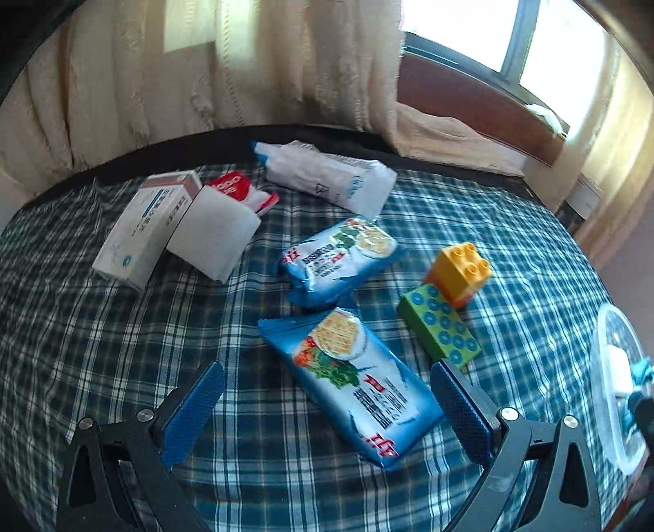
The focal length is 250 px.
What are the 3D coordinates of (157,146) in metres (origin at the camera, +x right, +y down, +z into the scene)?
(-0.267, -0.220, 0.279)

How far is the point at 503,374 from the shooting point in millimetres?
146

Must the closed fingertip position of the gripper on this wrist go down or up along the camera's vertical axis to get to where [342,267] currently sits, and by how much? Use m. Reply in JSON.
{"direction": "up", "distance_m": 0.048}

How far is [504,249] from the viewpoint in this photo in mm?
233

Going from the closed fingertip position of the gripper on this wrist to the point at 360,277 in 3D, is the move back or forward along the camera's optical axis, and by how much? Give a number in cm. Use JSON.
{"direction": "forward", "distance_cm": 3.3}

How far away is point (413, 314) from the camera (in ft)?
0.510

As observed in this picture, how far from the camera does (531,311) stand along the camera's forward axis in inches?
7.16

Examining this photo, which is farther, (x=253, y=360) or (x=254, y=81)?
(x=254, y=81)

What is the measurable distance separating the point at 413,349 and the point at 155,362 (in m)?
0.164

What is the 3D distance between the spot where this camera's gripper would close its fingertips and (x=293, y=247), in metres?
0.073

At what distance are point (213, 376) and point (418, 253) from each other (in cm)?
18.2

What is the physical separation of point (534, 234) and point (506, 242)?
92mm

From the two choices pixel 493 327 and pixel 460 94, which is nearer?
pixel 493 327

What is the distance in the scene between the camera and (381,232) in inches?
7.17

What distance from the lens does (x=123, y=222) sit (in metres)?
0.152

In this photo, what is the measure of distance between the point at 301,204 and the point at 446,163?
0.884ft

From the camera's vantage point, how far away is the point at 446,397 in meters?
0.090

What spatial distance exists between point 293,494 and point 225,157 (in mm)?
342

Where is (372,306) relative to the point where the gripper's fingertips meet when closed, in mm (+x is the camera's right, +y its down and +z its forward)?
(31, -22, 39)

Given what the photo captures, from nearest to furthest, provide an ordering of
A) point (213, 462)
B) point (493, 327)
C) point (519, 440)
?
point (519, 440), point (213, 462), point (493, 327)

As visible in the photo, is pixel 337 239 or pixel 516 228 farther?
pixel 516 228

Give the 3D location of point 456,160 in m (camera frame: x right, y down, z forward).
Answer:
(0.213, -0.211, 0.340)

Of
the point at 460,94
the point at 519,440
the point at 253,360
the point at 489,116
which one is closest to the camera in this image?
the point at 519,440

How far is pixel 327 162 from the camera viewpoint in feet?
0.676

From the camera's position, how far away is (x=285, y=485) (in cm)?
9.8

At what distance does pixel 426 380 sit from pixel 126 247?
0.226m

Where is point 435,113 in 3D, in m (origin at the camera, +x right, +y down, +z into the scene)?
(0.188, -0.306, 0.336)
